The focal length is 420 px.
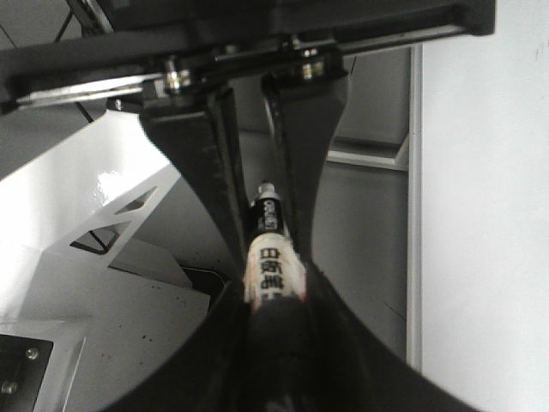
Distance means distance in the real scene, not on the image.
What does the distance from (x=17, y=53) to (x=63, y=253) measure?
1.341ft

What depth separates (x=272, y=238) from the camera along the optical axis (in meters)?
0.139

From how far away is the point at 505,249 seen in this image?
0.379m

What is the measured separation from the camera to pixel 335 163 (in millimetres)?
1220

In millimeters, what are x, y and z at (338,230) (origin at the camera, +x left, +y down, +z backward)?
(-181, 93, -1147)

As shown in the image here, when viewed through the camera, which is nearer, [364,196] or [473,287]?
[473,287]

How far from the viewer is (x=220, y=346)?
79 millimetres

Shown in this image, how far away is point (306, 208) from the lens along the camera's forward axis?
0.497ft

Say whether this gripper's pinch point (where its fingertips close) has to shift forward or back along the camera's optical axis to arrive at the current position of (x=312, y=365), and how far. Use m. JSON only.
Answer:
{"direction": "back", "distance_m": 0.036}

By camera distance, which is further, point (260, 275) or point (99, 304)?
point (99, 304)

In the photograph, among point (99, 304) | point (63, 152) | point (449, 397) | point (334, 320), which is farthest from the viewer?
point (99, 304)

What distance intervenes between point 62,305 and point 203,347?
0.477 metres

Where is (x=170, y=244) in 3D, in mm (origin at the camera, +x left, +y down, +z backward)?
(280, 133, -1168)

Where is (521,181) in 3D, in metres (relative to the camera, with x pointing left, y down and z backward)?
(-0.225, -0.013, -0.385)

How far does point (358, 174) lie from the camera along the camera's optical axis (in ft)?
3.952

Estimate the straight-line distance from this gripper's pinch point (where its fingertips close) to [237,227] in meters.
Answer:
0.041

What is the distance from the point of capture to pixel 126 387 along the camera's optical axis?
60.5 centimetres

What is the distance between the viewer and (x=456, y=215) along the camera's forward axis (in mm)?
437

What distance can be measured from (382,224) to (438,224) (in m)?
0.699

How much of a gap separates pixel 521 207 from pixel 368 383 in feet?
1.226

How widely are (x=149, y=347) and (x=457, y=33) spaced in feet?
2.129

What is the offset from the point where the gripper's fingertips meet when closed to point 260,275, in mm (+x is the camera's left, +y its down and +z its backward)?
(6, -10, 0)

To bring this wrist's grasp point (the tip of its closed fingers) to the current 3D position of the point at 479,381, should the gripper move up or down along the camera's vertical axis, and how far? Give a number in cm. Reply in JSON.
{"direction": "down", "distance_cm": 12.5}

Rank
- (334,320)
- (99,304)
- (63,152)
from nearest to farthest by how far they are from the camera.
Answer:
(334,320) → (63,152) → (99,304)

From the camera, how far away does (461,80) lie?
48.6 centimetres

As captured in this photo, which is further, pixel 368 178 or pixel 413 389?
pixel 368 178

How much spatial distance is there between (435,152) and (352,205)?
68.8 centimetres
